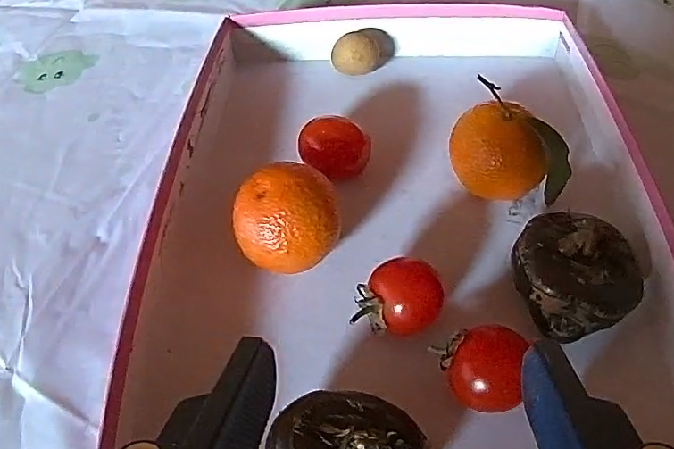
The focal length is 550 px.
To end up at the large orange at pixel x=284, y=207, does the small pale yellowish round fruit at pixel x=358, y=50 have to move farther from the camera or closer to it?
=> closer
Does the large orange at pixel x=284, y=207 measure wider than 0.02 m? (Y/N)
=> Y
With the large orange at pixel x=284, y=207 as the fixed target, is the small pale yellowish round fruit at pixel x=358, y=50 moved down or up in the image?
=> down
